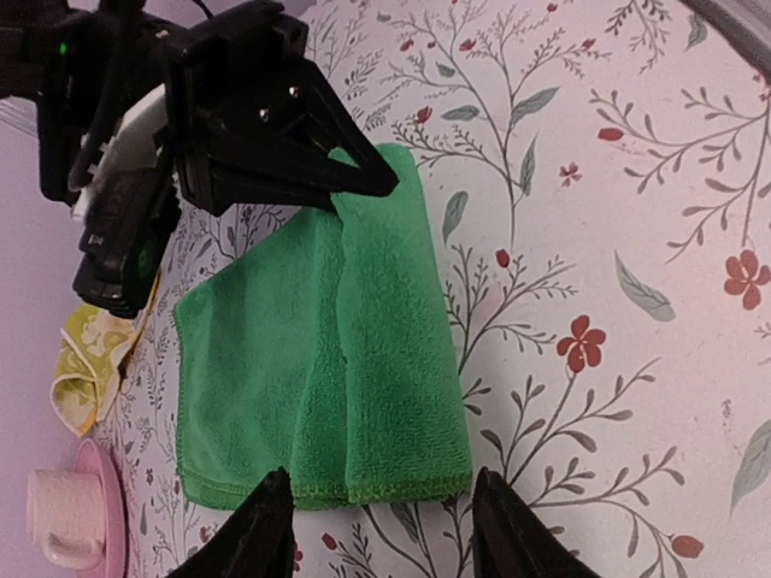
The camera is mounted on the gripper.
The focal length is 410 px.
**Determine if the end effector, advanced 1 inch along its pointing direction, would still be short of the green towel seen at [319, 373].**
Yes

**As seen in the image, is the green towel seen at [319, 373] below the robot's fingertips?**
No

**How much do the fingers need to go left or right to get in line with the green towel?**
Left: 1.0 inches

